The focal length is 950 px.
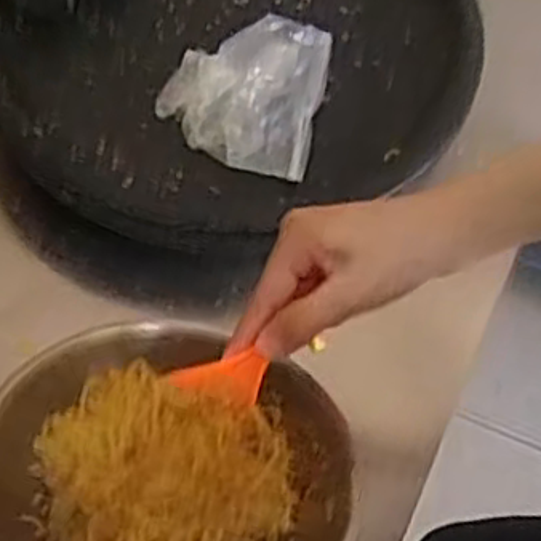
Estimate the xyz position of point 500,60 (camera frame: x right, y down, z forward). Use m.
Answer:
(0.316, -0.291, 1.438)

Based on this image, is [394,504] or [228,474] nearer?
[228,474]

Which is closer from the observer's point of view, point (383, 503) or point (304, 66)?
point (304, 66)

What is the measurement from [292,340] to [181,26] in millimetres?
306

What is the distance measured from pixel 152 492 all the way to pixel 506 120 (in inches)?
46.73

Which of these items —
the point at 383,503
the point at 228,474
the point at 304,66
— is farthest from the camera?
the point at 383,503

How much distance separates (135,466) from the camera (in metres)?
0.432

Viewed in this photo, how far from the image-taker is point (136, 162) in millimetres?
607

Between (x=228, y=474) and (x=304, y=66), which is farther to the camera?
(x=304, y=66)

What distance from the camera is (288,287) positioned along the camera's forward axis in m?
0.478

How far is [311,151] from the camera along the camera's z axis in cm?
63.4

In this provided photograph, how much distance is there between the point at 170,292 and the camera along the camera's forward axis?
0.637 metres

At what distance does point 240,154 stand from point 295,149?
0.141ft

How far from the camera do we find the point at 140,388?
0.468 m

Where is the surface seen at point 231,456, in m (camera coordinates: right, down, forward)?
(-0.019, 0.088, 0.446)

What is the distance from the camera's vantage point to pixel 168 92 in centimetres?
61.9

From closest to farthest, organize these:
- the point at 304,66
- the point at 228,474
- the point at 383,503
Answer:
the point at 228,474 < the point at 304,66 < the point at 383,503

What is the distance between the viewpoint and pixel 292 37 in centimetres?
65.5

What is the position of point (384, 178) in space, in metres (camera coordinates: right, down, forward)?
(0.070, -0.056, 0.623)

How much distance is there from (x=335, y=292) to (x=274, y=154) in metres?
0.175

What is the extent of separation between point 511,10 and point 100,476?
1106 millimetres

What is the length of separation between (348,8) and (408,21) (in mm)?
44

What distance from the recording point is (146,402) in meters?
0.454
